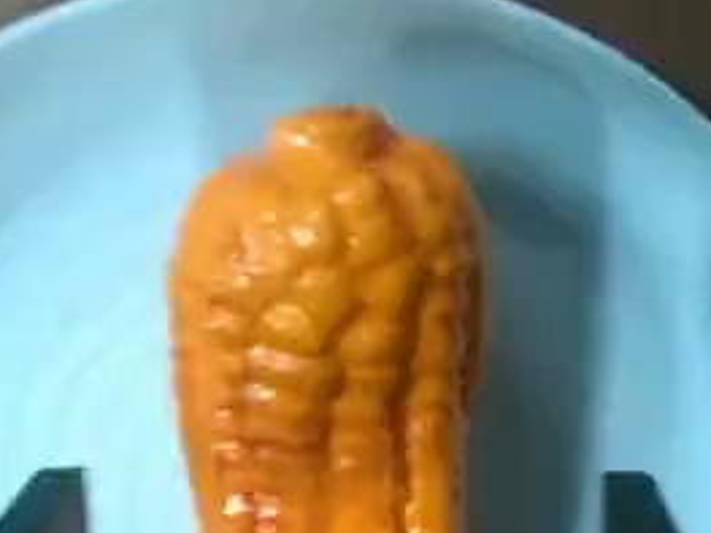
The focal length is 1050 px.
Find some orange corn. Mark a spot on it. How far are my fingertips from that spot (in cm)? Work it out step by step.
Where the fingertips would meet: at (351, 496), depth ≈ 15.6 cm
Orange corn: at (331, 252), depth ≈ 12.9 cm
Forward = object depth - fingertip depth = 12.9 - 15.6 = -2.7 cm
Right of the fingertips ≈ -0.1 cm
Down from the fingertips ≈ -3.9 cm
Straight-line distance = √(forward² + right² + down²) = √((-2.7)² + (-0.1)² + (-3.9)²) = 4.7 cm
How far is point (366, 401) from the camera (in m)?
0.133
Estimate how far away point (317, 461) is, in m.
0.134
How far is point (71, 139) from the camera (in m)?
0.163
